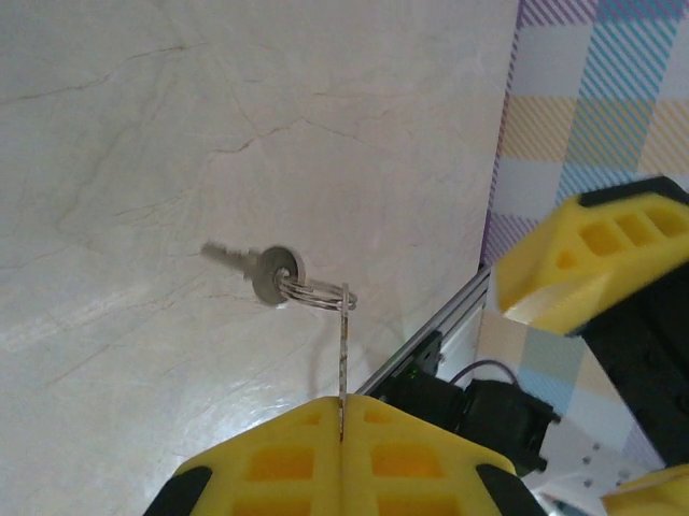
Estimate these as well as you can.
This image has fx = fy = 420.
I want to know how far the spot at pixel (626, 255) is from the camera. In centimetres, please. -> Around 11.0cm.
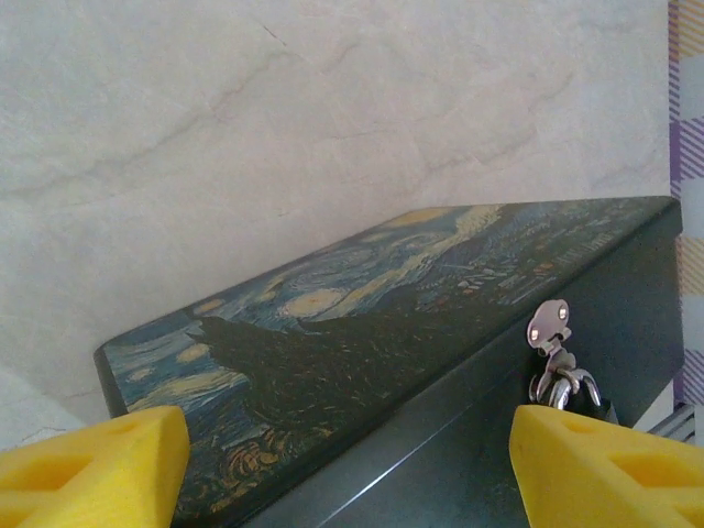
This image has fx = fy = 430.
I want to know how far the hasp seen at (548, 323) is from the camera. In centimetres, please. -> Around 13.5cm.
